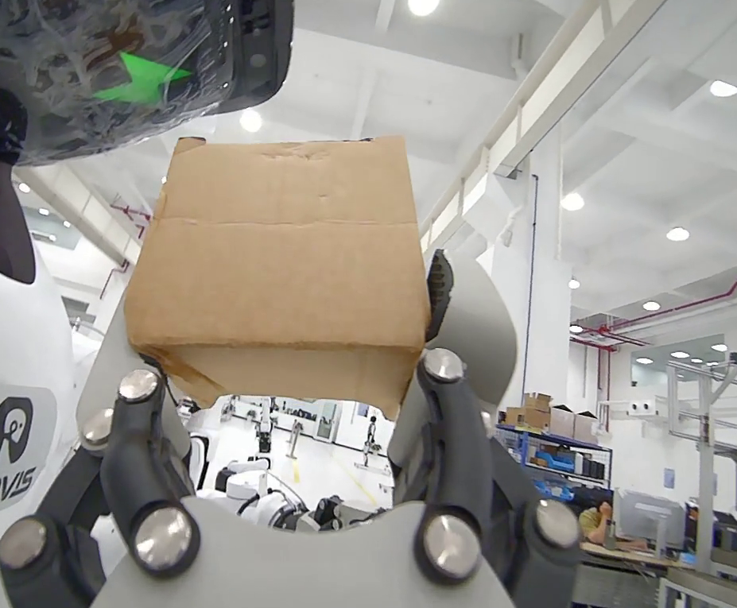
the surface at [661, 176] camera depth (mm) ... 4827
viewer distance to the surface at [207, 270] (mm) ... 100
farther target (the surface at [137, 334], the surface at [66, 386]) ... surface at [66, 386]
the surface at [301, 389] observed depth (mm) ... 116
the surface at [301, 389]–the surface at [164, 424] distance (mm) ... 42
